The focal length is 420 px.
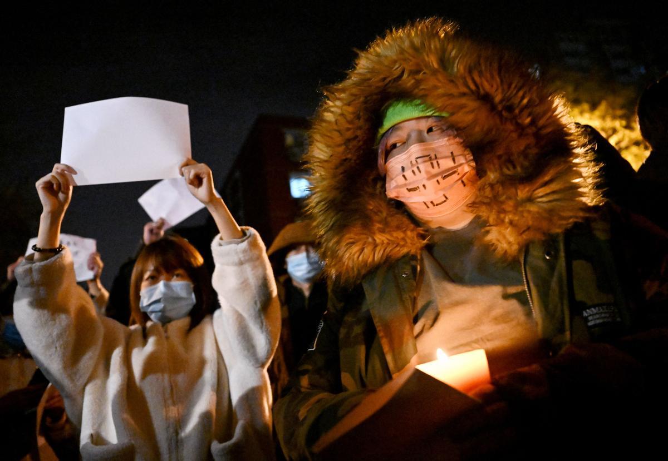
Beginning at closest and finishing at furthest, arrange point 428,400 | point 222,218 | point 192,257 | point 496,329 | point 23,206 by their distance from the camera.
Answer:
point 428,400, point 496,329, point 222,218, point 192,257, point 23,206

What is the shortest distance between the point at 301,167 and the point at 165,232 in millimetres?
1897

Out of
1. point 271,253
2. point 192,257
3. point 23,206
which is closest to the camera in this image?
point 192,257

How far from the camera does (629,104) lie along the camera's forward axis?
8.72 m

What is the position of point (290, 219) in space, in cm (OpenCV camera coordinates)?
(-295, -71, 2831)

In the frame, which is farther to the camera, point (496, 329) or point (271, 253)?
point (271, 253)

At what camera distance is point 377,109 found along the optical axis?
2215 mm

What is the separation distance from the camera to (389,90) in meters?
2.14

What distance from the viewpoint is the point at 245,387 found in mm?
2387

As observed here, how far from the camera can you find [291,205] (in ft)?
92.4

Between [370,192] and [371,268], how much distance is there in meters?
0.45

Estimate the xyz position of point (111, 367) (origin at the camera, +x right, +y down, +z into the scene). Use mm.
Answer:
(-1233, 757, 2322)

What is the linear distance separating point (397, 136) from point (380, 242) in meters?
0.53

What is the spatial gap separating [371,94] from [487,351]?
1.34m

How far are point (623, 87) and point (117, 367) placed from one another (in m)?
10.8

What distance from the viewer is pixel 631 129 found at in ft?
27.2

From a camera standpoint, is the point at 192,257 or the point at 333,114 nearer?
the point at 333,114

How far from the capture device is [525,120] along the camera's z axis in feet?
6.09

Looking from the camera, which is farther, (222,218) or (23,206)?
(23,206)

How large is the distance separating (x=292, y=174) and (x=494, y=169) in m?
26.4

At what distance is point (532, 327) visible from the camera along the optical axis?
1643mm

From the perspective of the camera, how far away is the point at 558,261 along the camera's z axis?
1.65 meters

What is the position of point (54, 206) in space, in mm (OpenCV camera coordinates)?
(-1472, -129, 2215)
